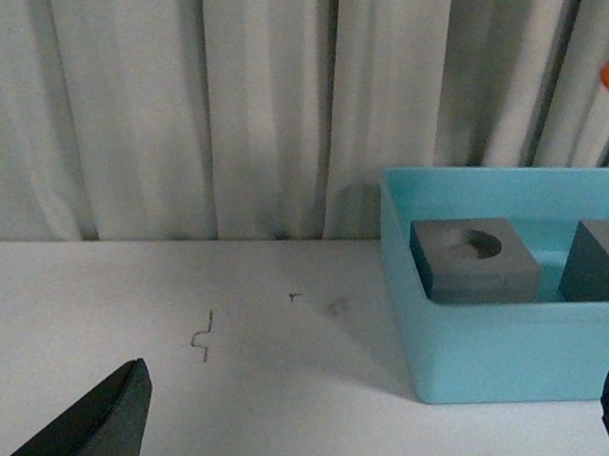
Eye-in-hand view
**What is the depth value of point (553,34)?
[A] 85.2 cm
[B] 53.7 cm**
B

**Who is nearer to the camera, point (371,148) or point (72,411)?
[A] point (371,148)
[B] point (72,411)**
B

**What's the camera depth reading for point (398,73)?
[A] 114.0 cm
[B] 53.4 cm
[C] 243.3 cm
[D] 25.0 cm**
B

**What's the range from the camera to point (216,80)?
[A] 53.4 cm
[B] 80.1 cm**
A

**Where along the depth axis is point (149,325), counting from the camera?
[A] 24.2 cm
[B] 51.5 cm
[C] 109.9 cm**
B

